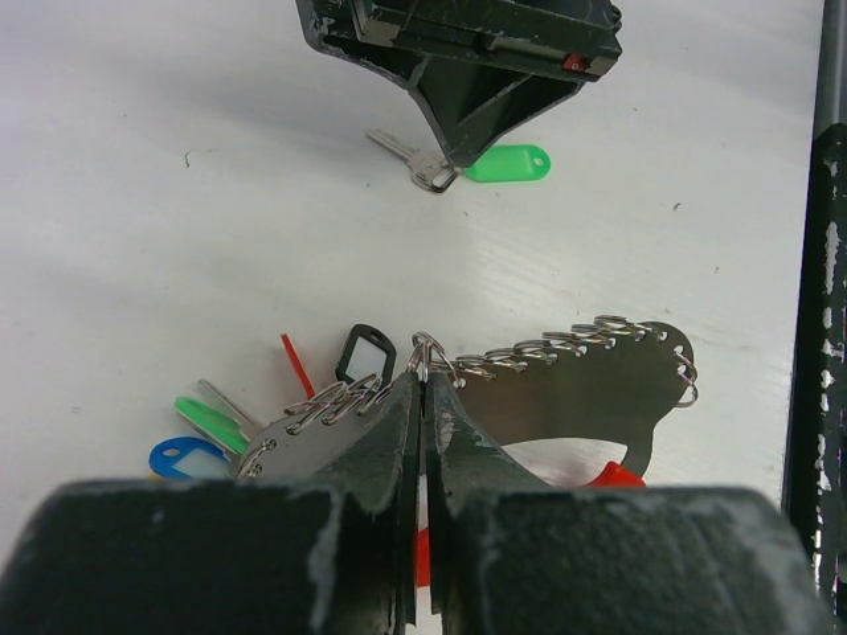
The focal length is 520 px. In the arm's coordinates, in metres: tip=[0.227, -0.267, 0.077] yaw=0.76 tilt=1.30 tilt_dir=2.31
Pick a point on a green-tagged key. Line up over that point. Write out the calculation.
Green-tagged key: at (504, 164)
Spot straight below the gripper: (412, 431)
Offset right in the picture ≈ 0.047 m
Offset up in the picture ≈ 0.135 m
Picture right, in the arm's axes = (cos(yaw), sin(yaw)) = (cos(0.76), sin(0.76)) = (0.725, 0.689)
Picture up, in the arm's axes = (-sin(yaw), cos(yaw)) = (-0.689, 0.725)
Move = offset right * picture right + offset up * picture up = 0.047 * (0.725, 0.689) + 0.135 * (-0.689, 0.725) = (-0.059, 0.130) m
Target = tip + move = (0.227, -0.267) + (-0.059, 0.130) = (0.168, -0.137) m
Distance to move = sqrt((-0.059)^2 + 0.130^2) = 0.143 m
Lined up before moving (within 0.02 m)? 0.143 >= 0.02, so no
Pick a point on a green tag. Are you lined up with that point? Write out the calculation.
Green tag: at (216, 423)
Spot straight below the gripper: (412, 431)
Offset right in the picture ≈ -0.076 m
Offset up in the picture ≈ 0.002 m
Picture right, in the arm's axes = (cos(yaw), sin(yaw)) = (cos(0.76), sin(0.76)) = (0.725, 0.689)
Picture up, in the arm's axes = (-sin(yaw), cos(yaw)) = (-0.689, 0.725)
Move = offset right * picture right + offset up * picture up = -0.076 * (0.725, 0.689) + 0.002 * (-0.689, 0.725) = (-0.056, -0.051) m
Target = tip + move = (0.227, -0.267) + (-0.056, -0.051) = (0.171, -0.318) m
Distance to move = sqrt((-0.056)^2 + (-0.051)^2) = 0.076 m
Lined up (within 0.02 m)? 0.076 >= 0.02, so no
